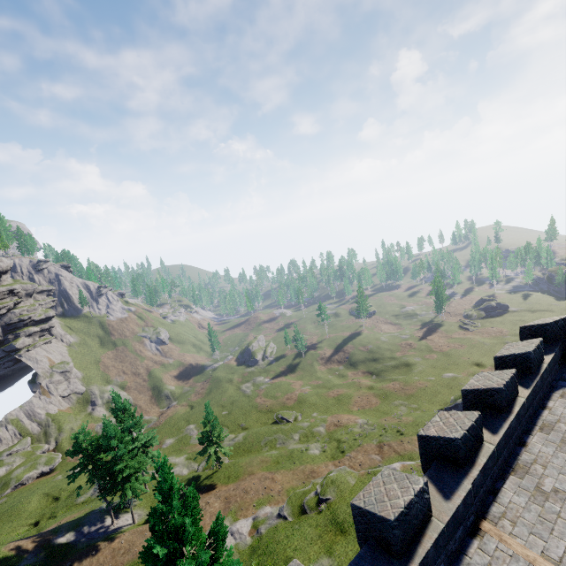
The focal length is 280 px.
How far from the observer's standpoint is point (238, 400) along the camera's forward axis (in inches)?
2633

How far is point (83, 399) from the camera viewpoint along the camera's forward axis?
68.9 meters

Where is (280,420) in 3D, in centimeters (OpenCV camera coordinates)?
(-41, 2569, 5288)

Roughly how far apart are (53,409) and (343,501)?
67.3 m

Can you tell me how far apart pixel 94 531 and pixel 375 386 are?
51.0m

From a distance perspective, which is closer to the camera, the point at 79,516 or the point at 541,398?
the point at 541,398

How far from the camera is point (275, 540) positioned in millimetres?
23688

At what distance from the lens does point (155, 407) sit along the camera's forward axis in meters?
73.4

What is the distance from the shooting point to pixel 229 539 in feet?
87.7

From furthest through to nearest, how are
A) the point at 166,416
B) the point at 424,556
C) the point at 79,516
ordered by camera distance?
the point at 166,416 → the point at 79,516 → the point at 424,556

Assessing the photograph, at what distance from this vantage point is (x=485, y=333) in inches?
2921

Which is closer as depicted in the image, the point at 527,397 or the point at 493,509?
the point at 493,509

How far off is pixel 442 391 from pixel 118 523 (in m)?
54.1

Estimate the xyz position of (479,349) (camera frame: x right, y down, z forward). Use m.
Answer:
(46.67, 15.84, 67.12)

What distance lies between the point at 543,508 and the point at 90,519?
4512cm

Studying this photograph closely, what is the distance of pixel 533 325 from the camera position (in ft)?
41.3

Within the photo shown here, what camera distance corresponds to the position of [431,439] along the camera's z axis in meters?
7.96

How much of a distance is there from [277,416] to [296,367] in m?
25.2

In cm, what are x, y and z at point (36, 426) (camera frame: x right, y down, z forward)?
(-5089, 2969, 5847)

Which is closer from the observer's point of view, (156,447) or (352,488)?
(352,488)

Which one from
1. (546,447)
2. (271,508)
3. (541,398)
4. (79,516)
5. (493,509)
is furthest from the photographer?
(79,516)

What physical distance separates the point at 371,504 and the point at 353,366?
244 feet

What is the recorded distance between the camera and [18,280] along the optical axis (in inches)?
2781
